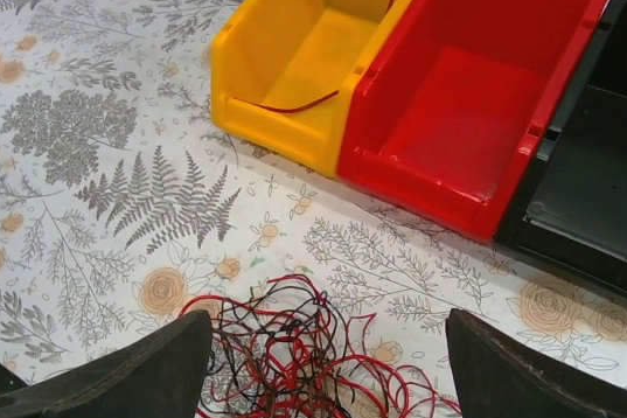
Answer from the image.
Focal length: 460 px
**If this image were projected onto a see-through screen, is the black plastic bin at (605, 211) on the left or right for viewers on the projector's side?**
Right.

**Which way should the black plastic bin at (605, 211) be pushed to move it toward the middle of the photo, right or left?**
Left.

